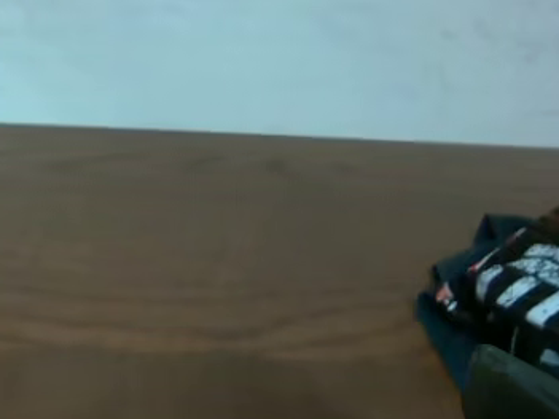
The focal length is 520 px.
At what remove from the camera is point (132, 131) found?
1.978 feet

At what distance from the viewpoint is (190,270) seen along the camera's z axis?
396 mm

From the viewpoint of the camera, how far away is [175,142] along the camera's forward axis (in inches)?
23.19

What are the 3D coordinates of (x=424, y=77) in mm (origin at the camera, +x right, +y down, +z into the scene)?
(165, -153, 623)

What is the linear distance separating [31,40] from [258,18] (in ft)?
0.835

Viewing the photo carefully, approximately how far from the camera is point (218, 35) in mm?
567

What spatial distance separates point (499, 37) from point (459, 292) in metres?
0.391

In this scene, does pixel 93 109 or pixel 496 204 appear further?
pixel 93 109

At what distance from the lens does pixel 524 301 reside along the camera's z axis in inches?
10.90

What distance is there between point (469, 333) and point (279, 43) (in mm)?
371

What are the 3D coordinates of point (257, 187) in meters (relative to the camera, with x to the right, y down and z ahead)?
(-0.024, -0.022, 0.520)

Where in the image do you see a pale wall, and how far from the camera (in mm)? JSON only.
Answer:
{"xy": [180, 13], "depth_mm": 549}

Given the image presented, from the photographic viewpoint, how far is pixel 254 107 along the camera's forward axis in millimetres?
616

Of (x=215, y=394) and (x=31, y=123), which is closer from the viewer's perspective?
(x=215, y=394)

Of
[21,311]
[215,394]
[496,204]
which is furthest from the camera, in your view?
[496,204]

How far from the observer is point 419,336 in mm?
366

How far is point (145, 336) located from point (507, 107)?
20.65 inches

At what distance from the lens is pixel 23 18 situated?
0.527 m
